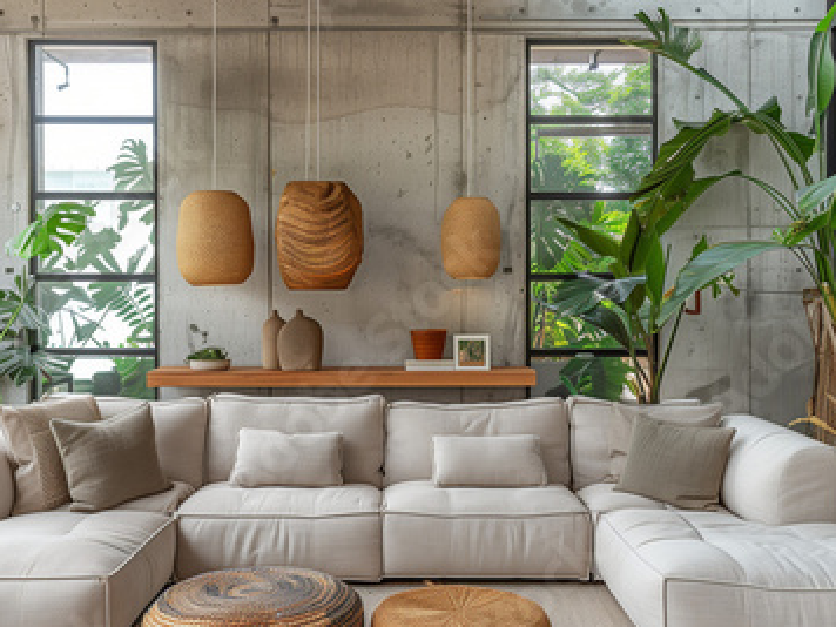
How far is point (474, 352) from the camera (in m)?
5.56
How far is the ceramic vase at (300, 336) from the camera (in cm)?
538.7
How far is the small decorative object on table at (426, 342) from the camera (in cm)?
557.0
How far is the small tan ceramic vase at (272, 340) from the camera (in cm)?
546.5
